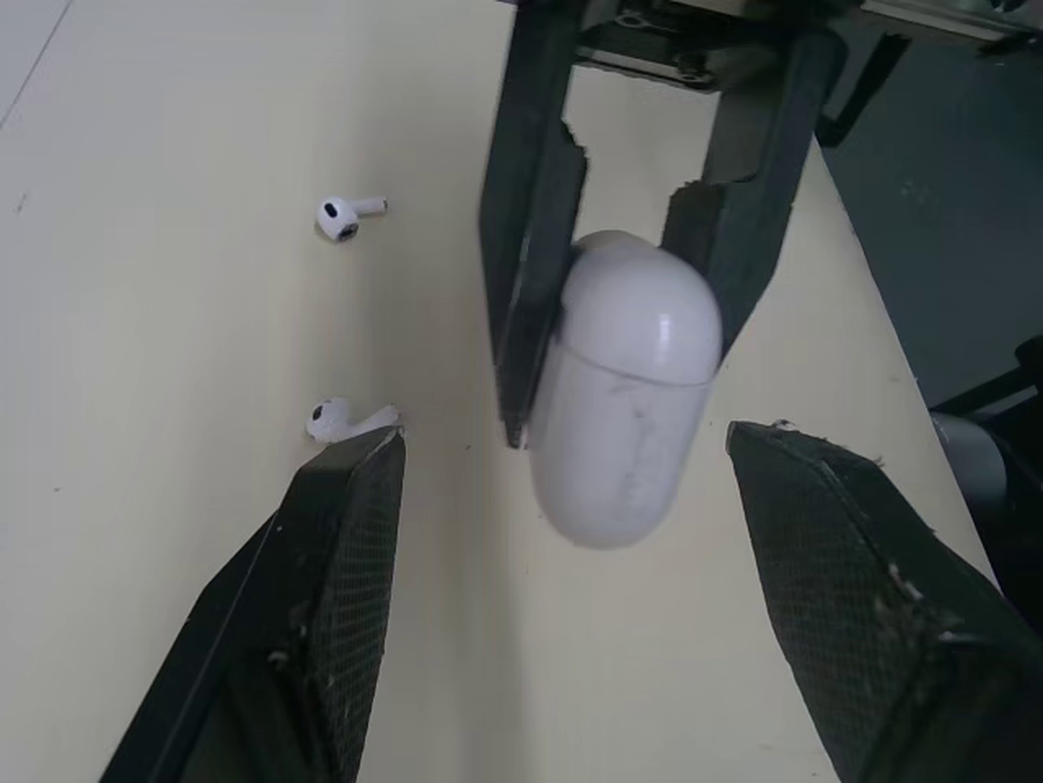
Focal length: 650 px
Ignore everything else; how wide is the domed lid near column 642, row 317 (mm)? 22 mm
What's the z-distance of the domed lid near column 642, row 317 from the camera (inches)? 3.0 in
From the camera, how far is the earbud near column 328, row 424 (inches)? 8.3 in
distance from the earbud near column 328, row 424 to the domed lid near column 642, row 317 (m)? 0.157 m
